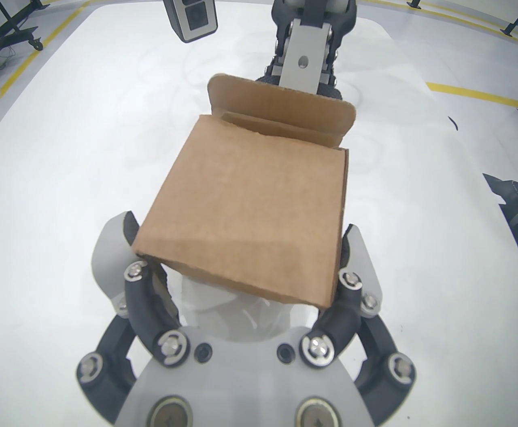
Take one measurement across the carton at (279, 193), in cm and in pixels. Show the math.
Physical span ≈ 8.1 cm
Opposite edges: (171, 168), (343, 209)
Span in the image = √((343 - 171)² + (209 - 168)²) = 177 px
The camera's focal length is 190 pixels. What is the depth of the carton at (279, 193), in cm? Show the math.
Distance = focal length · physical span / span in the image = 190 · 8.1 / 177 = 8.7 cm
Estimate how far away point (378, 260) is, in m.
0.16
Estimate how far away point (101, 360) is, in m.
0.06
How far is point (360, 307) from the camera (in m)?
0.07
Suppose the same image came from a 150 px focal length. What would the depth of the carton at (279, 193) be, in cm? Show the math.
Distance = focal length · physical span / span in the image = 150 · 8.1 / 177 = 6.9 cm
